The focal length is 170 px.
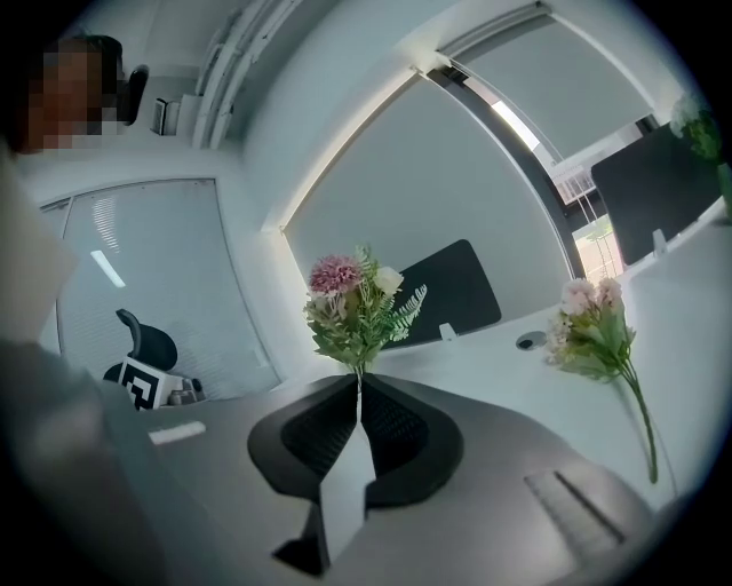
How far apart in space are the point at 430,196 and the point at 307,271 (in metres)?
0.853

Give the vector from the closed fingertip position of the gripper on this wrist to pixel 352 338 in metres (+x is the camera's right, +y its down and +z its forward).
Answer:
(-0.007, 0.006, 0.094)

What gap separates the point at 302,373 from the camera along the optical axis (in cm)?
87.1

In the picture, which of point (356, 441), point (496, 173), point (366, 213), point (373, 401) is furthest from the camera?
point (366, 213)

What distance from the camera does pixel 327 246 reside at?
929mm

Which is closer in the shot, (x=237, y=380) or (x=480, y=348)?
(x=480, y=348)

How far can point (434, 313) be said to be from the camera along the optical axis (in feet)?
1.593

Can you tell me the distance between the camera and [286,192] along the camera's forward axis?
2.917 ft

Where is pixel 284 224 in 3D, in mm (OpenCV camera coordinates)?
(-588, -470, 1156)

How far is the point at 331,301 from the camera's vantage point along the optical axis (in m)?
0.190

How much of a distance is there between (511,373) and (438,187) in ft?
1.937

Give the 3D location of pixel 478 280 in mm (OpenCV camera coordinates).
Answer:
(287, -20, 387)

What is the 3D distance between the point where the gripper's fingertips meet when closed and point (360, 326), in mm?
90

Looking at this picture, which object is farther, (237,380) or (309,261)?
(309,261)

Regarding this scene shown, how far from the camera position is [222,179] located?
99.1 centimetres

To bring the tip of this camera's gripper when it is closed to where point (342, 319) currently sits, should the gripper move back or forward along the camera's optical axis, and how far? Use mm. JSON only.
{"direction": "forward", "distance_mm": 88}

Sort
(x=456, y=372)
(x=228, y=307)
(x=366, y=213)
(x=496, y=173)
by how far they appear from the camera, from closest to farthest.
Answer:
(x=456, y=372) < (x=496, y=173) < (x=366, y=213) < (x=228, y=307)

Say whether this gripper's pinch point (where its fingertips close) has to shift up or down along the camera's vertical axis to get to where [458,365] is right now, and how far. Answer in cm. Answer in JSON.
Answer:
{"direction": "down", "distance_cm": 12.0}

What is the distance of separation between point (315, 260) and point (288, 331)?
0.472 metres

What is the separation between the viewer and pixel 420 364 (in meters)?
0.435

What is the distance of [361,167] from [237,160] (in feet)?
4.411

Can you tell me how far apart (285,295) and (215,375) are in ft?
2.055

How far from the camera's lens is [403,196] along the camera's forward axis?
0.616 meters

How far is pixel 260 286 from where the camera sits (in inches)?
38.87

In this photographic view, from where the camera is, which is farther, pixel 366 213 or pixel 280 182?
pixel 280 182

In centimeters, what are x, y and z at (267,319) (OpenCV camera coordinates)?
(-58.6, 18.7, 95.0)

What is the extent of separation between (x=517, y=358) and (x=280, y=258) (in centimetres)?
129.8
